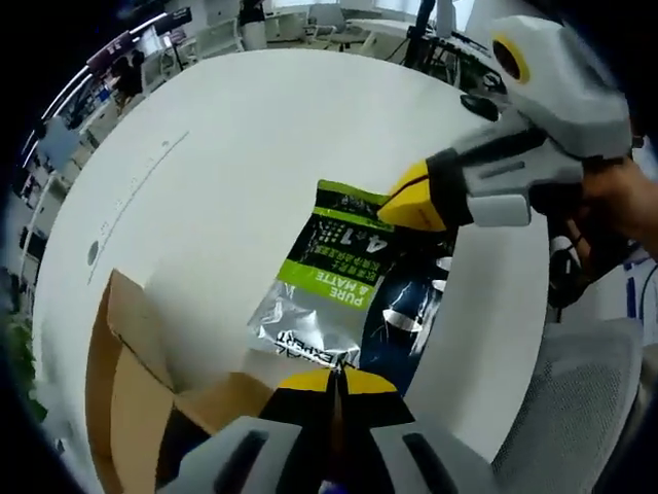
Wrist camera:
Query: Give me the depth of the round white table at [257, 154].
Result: Roughly 21.0 centimetres
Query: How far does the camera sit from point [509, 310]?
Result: Roughly 16.8 centimetres
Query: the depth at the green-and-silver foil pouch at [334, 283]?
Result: Roughly 14.2 centimetres
